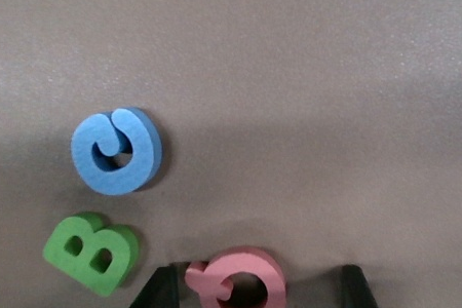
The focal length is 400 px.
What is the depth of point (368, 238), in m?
0.149
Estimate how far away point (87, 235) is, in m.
0.147
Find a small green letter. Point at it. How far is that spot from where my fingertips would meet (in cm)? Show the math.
Where the fingertips would meet: pixel (258, 281), depth ≈ 16.4 cm
Small green letter: pixel (99, 256), depth ≈ 15.0 cm
Forward = object depth - fingertip depth = 15.0 - 16.4 = -1.4 cm
Right of the fingertips ≈ -6.0 cm
Down from the fingertips ≈ -1.5 cm
Distance = √(forward² + right² + down²) = √((-1.4)² + (-6.0)² + (-1.5)²) = 6.3 cm
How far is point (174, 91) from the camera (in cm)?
14.9
